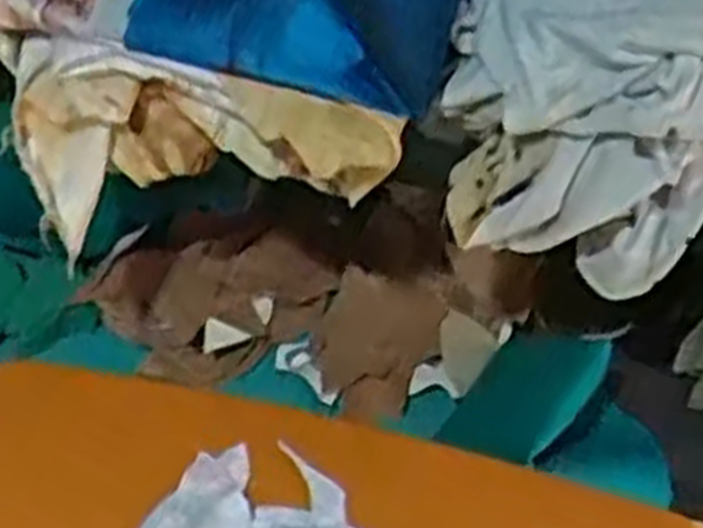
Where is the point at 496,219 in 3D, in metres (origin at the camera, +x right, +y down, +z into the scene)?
(0.082, -0.025, 0.639)

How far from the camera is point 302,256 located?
896 mm

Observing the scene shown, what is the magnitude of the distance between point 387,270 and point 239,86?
0.31 meters

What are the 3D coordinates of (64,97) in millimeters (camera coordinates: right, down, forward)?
(-164, -95, 659)

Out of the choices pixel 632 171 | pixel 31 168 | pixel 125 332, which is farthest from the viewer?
pixel 125 332

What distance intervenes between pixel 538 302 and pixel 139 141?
334 millimetres

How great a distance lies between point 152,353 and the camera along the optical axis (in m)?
0.86

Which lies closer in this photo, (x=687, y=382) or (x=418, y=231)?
(x=687, y=382)

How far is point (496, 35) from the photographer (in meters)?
0.61

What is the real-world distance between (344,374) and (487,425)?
11.8 centimetres

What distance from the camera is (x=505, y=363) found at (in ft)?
2.63

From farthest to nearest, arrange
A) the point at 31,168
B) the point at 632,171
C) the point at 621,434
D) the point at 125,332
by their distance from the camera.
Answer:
the point at 125,332, the point at 621,434, the point at 31,168, the point at 632,171

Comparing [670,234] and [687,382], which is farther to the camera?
[687,382]

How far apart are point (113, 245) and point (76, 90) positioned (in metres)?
0.25

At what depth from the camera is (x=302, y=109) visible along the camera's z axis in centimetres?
62.7

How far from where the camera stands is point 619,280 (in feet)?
2.13

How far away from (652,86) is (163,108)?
0.28m

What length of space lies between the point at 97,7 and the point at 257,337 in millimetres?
290

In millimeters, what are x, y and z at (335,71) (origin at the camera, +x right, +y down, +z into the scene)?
(-9, -105, 623)

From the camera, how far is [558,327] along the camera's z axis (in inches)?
34.31

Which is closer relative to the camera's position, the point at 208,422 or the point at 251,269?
the point at 208,422

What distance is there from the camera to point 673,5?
574 millimetres

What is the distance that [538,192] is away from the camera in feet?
2.06
